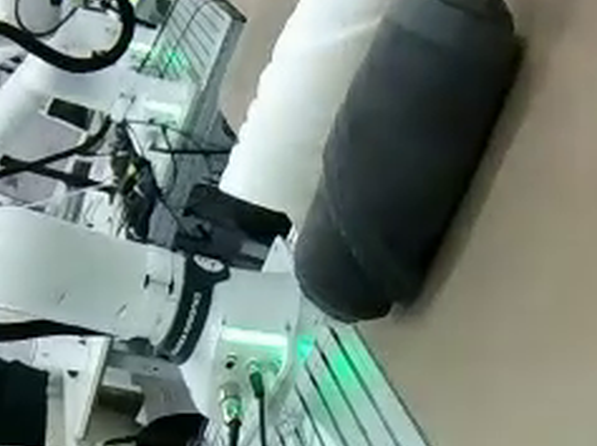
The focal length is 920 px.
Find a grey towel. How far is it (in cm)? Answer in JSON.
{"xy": [406, 142], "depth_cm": 49.4}
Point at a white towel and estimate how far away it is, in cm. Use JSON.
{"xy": [308, 49], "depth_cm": 63.2}
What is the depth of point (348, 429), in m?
0.899
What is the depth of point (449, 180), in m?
0.508
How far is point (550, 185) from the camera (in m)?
0.463
